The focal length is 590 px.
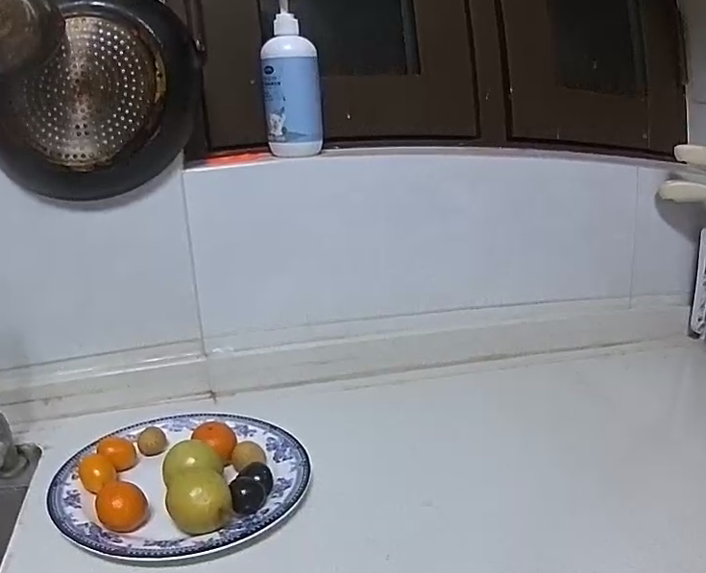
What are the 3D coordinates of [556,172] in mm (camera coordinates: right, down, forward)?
(255, -149, 700)

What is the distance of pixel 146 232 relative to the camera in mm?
583

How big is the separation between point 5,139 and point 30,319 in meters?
0.199

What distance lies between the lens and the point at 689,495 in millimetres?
427

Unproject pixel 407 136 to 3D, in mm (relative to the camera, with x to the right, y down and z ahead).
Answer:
(71, -185, 711)

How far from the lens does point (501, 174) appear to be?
68.0 centimetres

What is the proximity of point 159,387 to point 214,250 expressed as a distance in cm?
16.2

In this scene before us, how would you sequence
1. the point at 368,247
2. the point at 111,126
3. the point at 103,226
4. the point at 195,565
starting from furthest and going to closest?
1. the point at 368,247
2. the point at 103,226
3. the point at 111,126
4. the point at 195,565

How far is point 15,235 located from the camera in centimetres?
54.1

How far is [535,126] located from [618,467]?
0.460 m

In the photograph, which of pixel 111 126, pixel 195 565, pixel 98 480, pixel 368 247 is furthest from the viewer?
pixel 368 247

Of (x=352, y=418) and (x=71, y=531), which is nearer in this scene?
(x=71, y=531)

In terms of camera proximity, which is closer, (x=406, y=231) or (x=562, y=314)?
(x=406, y=231)

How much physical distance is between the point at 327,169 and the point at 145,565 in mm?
430

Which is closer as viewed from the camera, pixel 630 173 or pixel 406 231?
pixel 406 231

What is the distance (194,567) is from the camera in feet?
1.163

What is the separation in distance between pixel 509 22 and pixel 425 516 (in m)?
0.620

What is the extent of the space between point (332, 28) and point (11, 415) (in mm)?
585

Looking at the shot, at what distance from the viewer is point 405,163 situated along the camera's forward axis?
64.5cm

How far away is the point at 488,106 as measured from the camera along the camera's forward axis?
28.70 inches

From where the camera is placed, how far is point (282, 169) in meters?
0.609

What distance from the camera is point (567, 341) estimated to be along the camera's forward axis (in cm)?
74.4

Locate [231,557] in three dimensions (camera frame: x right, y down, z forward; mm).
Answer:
(-80, 184, 366)
